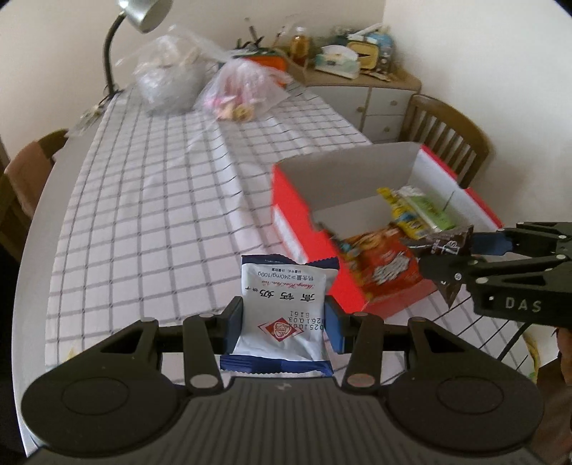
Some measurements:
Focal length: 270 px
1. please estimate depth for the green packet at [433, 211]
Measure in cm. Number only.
34.5
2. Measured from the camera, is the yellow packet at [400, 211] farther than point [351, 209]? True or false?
False.
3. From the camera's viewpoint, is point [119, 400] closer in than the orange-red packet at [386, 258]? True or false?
True.
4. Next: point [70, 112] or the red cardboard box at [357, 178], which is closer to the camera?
red cardboard box at [357, 178]
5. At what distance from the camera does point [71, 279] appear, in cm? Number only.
30.3
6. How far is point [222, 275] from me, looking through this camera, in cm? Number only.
33.7
